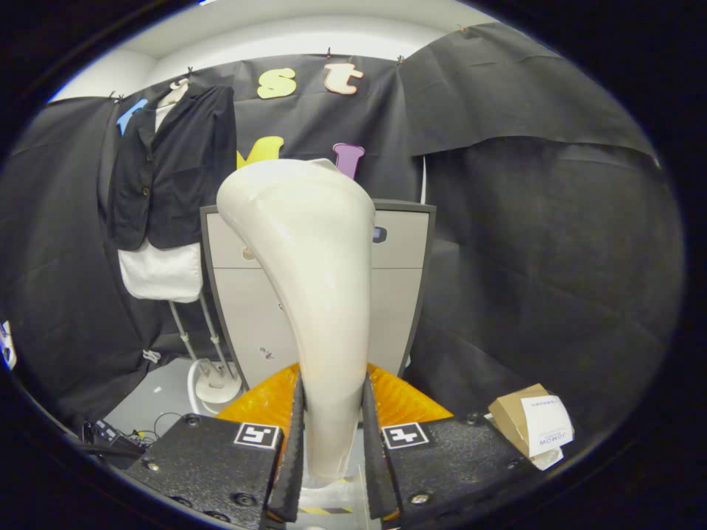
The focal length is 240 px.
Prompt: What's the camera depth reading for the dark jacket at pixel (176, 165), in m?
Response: 0.454 m

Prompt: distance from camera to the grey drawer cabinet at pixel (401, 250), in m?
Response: 0.548 m

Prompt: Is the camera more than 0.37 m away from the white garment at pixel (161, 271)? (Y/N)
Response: Y

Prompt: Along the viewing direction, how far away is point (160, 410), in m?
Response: 0.721 m

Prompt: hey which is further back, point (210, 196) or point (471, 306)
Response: point (471, 306)

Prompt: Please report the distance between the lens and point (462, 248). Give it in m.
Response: 0.836 m

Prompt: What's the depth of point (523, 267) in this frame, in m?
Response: 0.578 m

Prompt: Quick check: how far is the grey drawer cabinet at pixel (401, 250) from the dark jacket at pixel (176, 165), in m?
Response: 0.634 m

